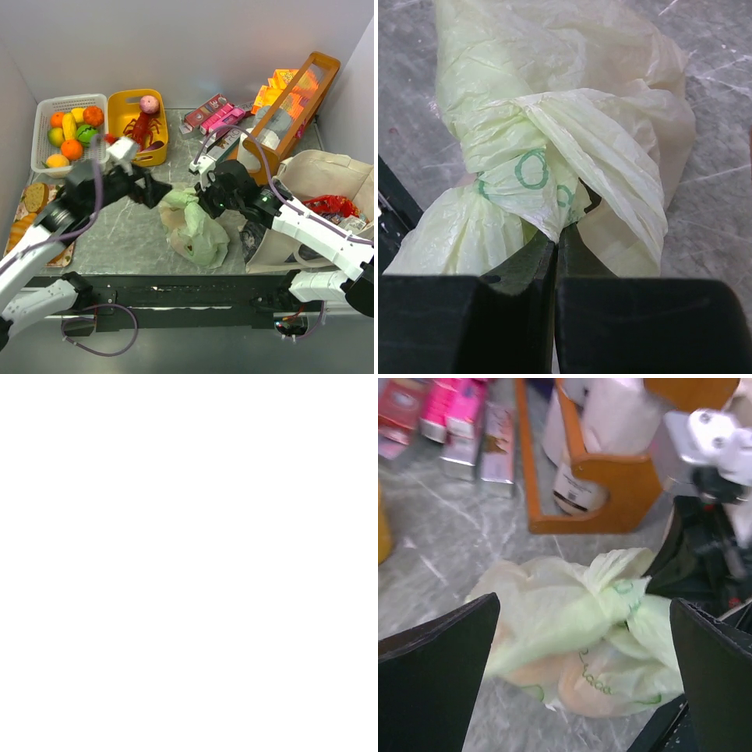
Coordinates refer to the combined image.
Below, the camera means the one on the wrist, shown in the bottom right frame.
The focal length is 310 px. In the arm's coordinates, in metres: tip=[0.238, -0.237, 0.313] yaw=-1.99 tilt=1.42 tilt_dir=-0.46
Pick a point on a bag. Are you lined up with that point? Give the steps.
Bag: pixel (572, 619)
Where the gripper would land if lowered straight down: (522, 691)
Offset right in the image ~ 0.017 m
Offset up in the image ~ 0.030 m
Image right, in the arm's axes = (cos(yaw), sin(yaw)) = (cos(-1.99), sin(-1.99)) = (-0.407, -0.913)
Image up, in the arm's axes = (-sin(yaw), cos(yaw)) = (0.913, -0.407)
Move = offset right * image right + offset up * image up = 0.017 * (-0.407, -0.913) + 0.030 * (0.913, -0.407) = (0.020, -0.028) m
New position = tip + move = (0.238, -0.237) + (0.020, -0.028) = (0.258, -0.265) m
Length of the move = sqrt(0.020**2 + (-0.028)**2) = 0.034 m
Lined up (within 0.02 m)? 0.034 >= 0.02, so no
